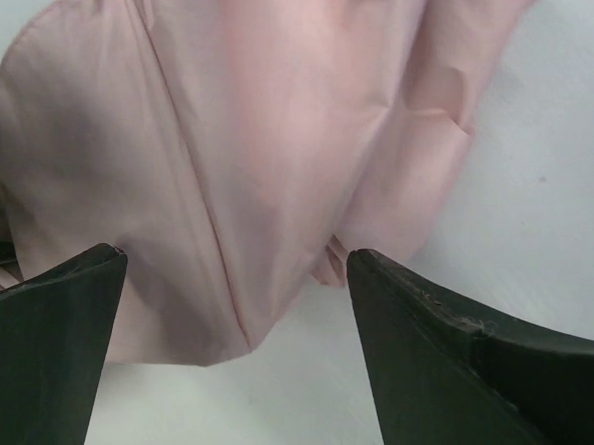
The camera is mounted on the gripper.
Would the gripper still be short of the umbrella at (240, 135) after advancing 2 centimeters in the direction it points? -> yep
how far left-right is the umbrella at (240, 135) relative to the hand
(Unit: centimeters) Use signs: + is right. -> 0.2
